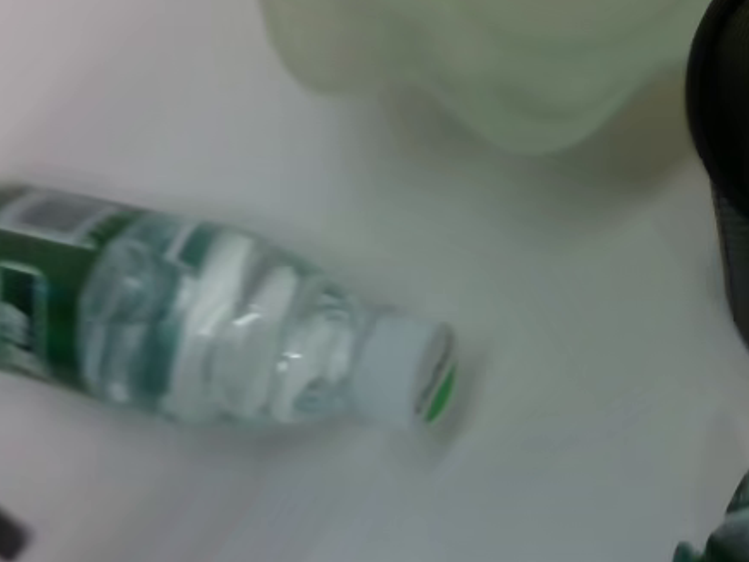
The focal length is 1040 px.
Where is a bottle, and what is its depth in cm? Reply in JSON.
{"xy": [196, 329], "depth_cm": 28.0}
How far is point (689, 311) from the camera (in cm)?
30.3
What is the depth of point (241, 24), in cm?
38.4
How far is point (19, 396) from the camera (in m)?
0.352
